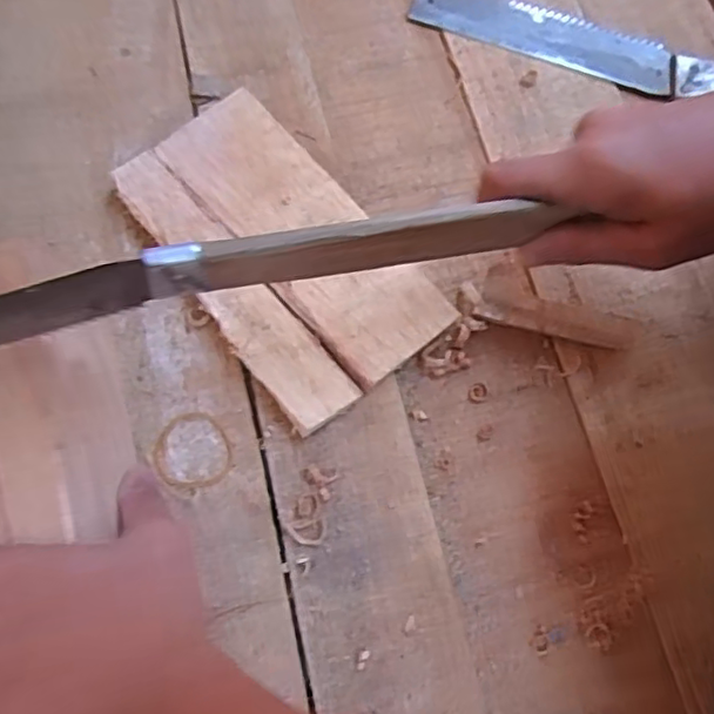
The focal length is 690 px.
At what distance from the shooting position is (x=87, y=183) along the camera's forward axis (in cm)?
37.5

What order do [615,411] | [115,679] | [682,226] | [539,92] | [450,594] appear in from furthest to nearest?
[539,92], [615,411], [450,594], [682,226], [115,679]

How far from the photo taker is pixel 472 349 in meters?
0.354

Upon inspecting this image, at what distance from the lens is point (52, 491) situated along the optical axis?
25.0 cm

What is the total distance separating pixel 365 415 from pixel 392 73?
0.720ft

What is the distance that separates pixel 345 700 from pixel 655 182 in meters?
0.245

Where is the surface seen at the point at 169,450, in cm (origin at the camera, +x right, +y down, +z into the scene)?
(-8.8, 4.4, 32.3)

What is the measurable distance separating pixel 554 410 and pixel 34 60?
0.360m

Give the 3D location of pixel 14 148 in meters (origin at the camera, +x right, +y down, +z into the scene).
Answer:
(-0.192, -0.117, 0.384)

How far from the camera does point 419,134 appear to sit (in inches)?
15.86

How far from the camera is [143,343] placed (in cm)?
34.1

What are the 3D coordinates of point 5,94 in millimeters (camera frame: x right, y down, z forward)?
(-205, -153, 399)

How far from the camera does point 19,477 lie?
0.255 m

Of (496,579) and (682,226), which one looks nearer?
(682,226)

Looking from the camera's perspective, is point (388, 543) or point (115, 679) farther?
point (388, 543)

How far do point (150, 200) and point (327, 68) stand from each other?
14.3 cm

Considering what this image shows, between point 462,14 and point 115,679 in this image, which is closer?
point 115,679

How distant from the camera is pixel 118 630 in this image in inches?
8.10

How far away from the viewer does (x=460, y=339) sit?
1.149 feet

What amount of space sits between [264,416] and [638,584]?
0.620 ft

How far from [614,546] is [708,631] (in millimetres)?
54

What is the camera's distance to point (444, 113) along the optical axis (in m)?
0.407

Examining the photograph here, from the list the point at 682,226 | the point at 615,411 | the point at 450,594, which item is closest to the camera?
the point at 682,226
